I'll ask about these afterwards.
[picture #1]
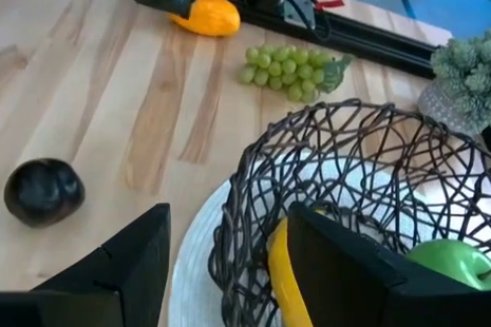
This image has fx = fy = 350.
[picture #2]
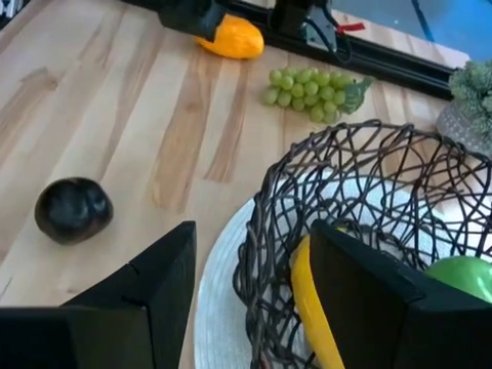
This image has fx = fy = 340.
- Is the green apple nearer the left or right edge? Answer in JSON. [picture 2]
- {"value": "right"}
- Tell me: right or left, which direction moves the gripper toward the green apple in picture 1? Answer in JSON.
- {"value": "right"}
